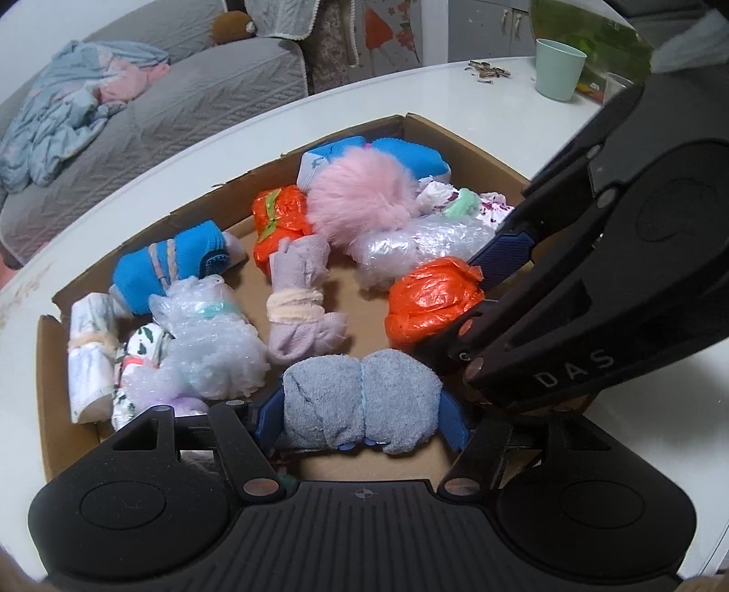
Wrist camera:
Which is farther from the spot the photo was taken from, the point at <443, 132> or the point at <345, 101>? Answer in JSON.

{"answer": "point at <345, 101>"}

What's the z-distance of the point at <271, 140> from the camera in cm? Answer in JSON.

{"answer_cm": 29.2}

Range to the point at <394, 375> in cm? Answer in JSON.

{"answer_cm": 13.4}

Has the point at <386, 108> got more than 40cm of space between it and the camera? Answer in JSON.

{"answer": false}

